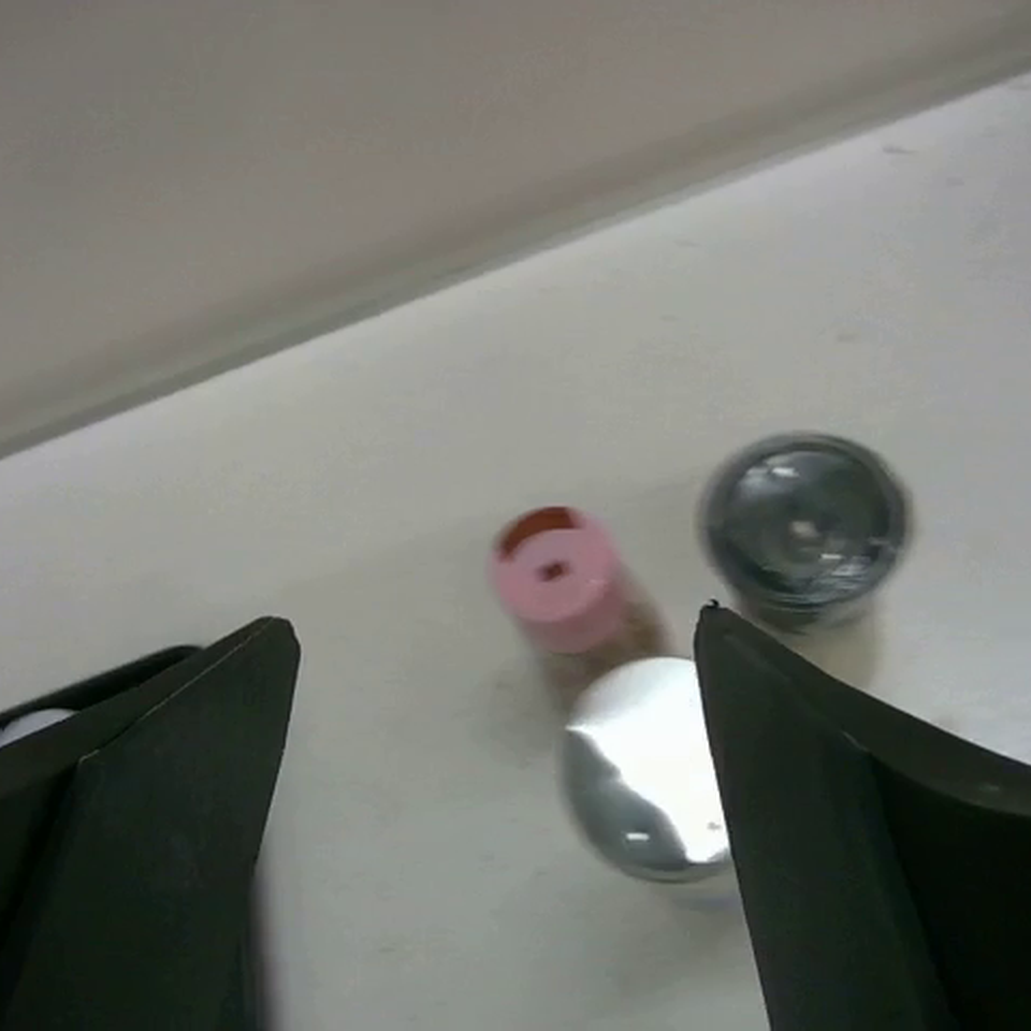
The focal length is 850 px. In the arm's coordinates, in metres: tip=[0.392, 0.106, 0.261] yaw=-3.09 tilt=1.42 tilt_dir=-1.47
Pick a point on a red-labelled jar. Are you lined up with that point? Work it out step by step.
Red-labelled jar: at (563, 585)
Spot straight below the gripper: (609, 765)
Error right in the picture ≈ -0.021 m
Error up in the picture ≈ 0.076 m
Picture right, in the arm's axes = (cos(yaw), sin(yaw)) = (cos(-3.09), sin(-3.09)) = (-0.999, -0.052)
Picture up, in the arm's axes = (-sin(yaw), cos(yaw)) = (0.052, -0.999)
Move = error right · picture right + error up · picture up = -0.021 · (-0.999, -0.052) + 0.076 · (0.052, -0.999) = (0.025, -0.075) m
Goal = tip + move = (0.392, 0.106) + (0.025, -0.075) = (0.417, 0.031) m
Length of the move = √(0.025² + (-0.075)²) = 0.079 m
Lined up (within 0.02 m)? 0.079 ≥ 0.02, so no
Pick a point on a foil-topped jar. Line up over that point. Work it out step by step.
Foil-topped jar: at (806, 514)
Spot straight below the gripper: (609, 765)
Error right in the picture ≈ 0.062 m
Error up in the picture ≈ 0.076 m
Picture right, in the arm's axes = (cos(yaw), sin(yaw)) = (cos(-3.09), sin(-3.09)) = (-0.999, -0.052)
Picture up, in the arm's axes = (-sin(yaw), cos(yaw)) = (0.052, -0.999)
Move = error right · picture right + error up · picture up = 0.062 · (-0.999, -0.052) + 0.076 · (0.052, -0.999) = (-0.058, -0.079) m
Goal = tip + move = (0.392, 0.106) + (-0.058, -0.079) = (0.334, 0.027) m
Length of the move = √((-0.058)² + (-0.079)²) = 0.098 m
Lined up before the move (within 0.02 m)? 0.098 ≥ 0.02, so no
